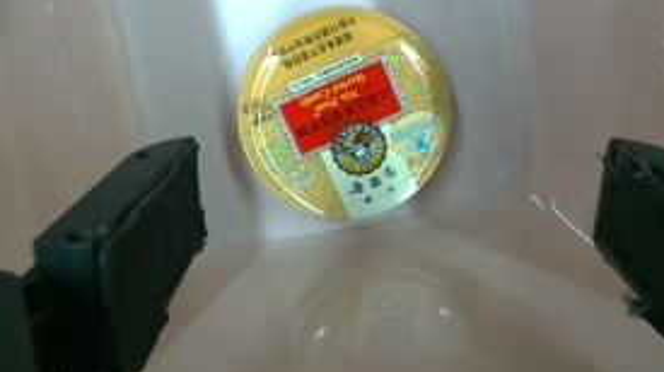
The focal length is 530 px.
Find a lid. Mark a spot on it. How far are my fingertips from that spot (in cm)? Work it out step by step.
Where the fingertips would meet: at (393, 162), depth: about 11.2 cm
Lid: at (344, 97), depth: about 16.7 cm
Forward = object depth - fingertip depth = 16.7 - 11.2 = 5.5 cm
Right of the fingertips: about -1.1 cm
Down from the fingertips: about -1.7 cm
Distance = sqrt(forward^2 + right^2 + down^2) = sqrt(5.5^2 + (-1.1)^2 + (-1.7)^2) = 5.9 cm
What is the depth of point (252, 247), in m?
0.196
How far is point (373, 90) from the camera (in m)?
0.167
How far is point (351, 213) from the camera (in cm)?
17.0
